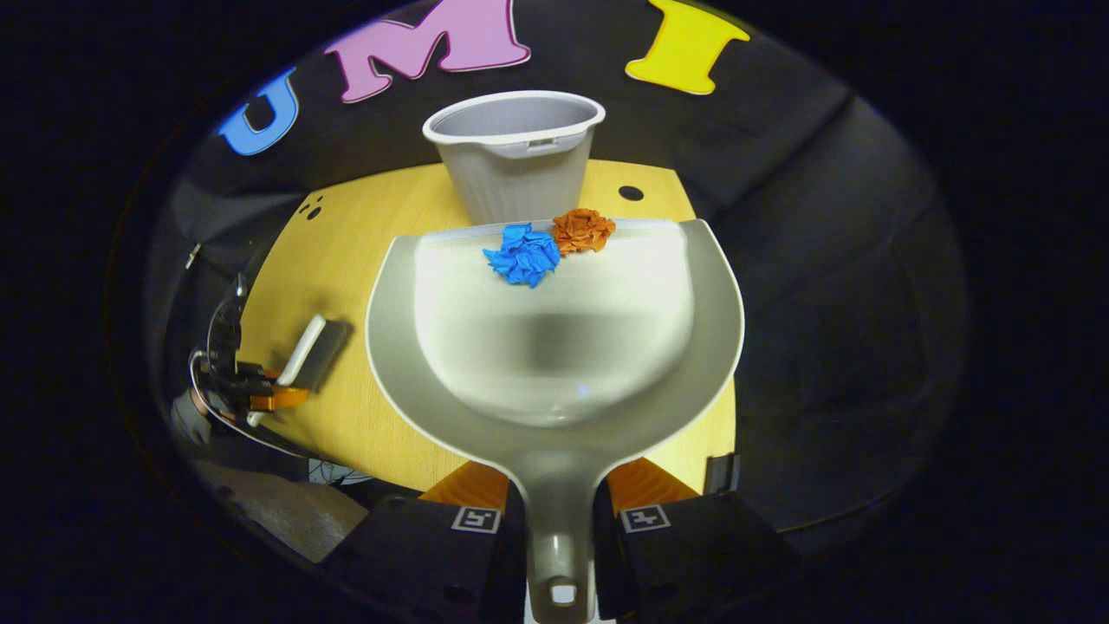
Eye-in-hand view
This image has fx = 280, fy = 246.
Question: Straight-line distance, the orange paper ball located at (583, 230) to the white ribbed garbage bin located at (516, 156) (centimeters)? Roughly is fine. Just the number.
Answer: 14

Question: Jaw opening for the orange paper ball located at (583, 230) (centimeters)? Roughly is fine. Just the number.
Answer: 4

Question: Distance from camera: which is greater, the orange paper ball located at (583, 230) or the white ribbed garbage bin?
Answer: white ribbed garbage bin

